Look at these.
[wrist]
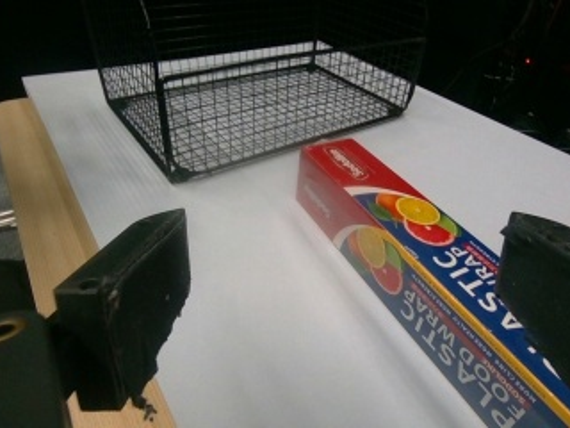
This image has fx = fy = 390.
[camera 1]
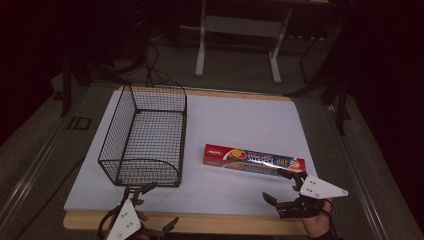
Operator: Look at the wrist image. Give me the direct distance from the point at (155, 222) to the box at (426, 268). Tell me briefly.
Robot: Just about 0.180 metres.
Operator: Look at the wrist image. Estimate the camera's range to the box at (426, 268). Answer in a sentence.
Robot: It's 0.220 metres away.
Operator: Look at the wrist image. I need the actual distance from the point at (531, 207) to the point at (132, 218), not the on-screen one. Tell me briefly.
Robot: ~0.367 metres
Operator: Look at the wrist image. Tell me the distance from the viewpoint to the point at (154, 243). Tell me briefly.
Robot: About 0.071 metres.
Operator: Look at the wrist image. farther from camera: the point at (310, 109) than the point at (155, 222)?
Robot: Yes.
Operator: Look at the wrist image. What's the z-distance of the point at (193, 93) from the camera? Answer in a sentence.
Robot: The camera is 0.523 metres from the point at (193, 93).
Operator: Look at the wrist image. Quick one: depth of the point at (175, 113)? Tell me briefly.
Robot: Looks like 0.472 metres.
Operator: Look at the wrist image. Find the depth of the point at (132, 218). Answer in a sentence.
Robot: The depth is 0.322 metres.
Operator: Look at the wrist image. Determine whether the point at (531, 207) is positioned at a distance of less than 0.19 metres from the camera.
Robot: No.
